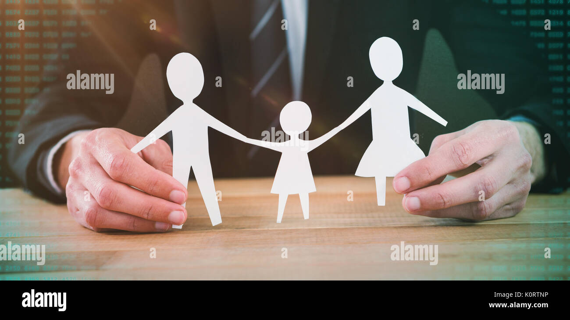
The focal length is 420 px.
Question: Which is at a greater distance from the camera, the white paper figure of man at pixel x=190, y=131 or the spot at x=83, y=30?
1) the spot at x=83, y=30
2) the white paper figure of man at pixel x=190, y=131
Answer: 1)

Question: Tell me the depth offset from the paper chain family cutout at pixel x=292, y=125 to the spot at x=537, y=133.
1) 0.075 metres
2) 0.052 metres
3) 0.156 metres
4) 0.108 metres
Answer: 2)

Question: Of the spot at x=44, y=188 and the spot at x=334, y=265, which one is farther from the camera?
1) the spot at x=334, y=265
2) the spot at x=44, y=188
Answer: 2)

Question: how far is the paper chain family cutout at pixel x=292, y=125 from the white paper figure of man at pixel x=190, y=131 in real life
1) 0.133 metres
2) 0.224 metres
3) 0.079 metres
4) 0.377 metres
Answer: 3)

